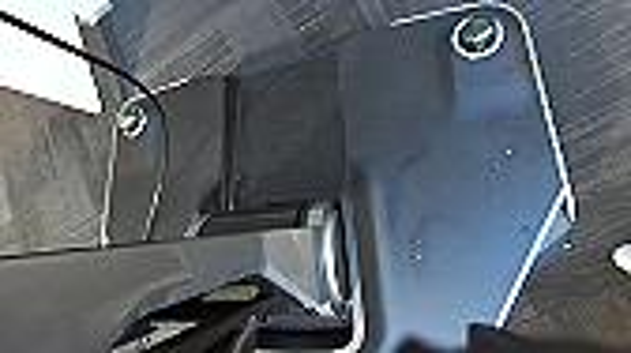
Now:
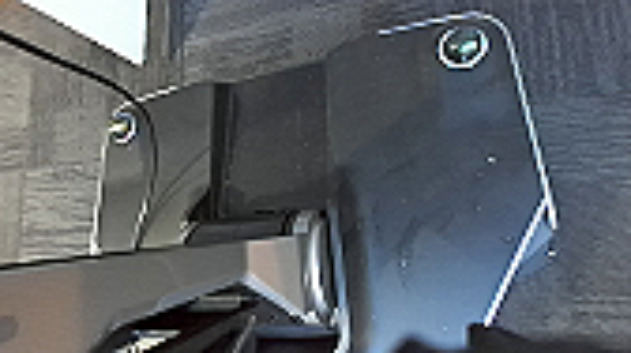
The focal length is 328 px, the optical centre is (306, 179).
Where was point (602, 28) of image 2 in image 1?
out of view
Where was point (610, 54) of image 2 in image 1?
out of view
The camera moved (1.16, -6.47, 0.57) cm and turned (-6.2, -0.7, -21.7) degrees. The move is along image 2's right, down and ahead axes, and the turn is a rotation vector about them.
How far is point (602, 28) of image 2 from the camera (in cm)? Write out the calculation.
In image 1: out of view, so can't triangulate
Depth by eye ≈ 60.0 cm
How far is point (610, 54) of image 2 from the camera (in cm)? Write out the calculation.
In image 1: out of view, so can't triangulate
Depth by eye ≈ 59.5 cm
